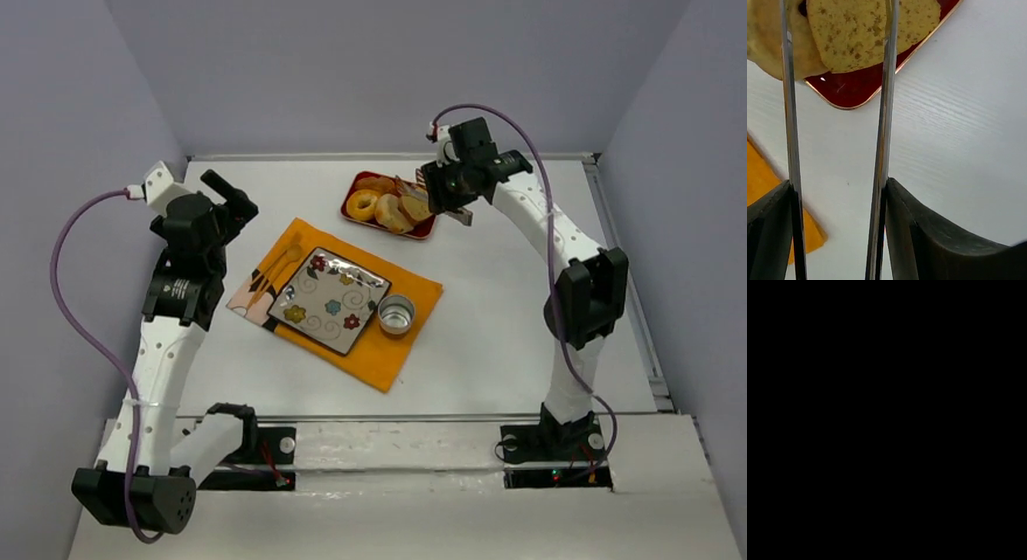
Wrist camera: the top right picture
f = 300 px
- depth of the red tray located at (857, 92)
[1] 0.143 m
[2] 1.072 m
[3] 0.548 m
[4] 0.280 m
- [4] 0.280 m
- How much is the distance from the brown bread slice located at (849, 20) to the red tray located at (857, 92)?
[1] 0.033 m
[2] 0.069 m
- [2] 0.069 m
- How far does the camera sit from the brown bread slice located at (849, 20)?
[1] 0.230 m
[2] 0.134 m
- [1] 0.230 m
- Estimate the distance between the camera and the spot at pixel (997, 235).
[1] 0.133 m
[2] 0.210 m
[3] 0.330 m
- [3] 0.330 m
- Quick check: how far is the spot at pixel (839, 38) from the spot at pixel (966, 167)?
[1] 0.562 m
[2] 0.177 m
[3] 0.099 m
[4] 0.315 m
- [2] 0.177 m
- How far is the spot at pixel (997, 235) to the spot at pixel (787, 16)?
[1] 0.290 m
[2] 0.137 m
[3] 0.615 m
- [1] 0.290 m
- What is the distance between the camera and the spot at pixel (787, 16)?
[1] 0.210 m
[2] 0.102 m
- [1] 0.210 m
